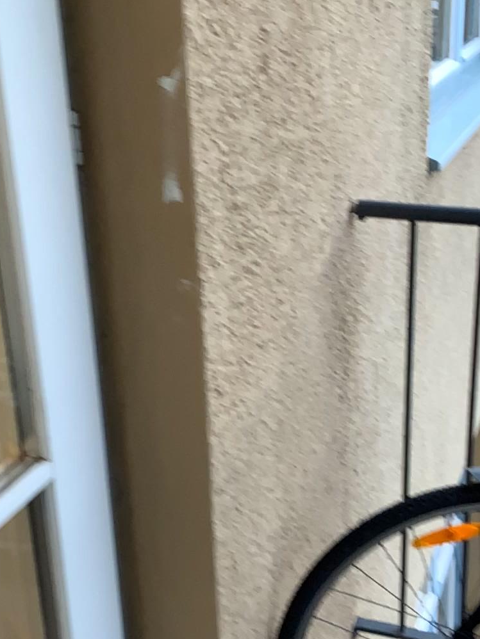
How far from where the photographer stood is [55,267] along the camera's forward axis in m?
1.25

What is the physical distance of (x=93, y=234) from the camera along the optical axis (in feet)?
4.38

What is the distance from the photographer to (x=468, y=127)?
3.46 meters

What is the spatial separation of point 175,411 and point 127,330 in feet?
0.43

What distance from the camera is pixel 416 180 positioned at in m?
2.56

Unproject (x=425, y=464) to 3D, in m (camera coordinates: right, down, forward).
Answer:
(0.56, 0.44, 3.11)

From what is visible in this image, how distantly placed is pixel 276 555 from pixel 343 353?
1.44 ft

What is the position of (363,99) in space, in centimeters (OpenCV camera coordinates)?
(24, -44, 203)

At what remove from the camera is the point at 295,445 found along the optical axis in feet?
6.04

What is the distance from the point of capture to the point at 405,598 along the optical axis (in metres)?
2.88

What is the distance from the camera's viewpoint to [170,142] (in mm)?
1259

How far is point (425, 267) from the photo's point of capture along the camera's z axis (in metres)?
3.19

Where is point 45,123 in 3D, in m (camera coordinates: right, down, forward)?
(-0.23, -0.23, 1.21)

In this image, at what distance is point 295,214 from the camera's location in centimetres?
173
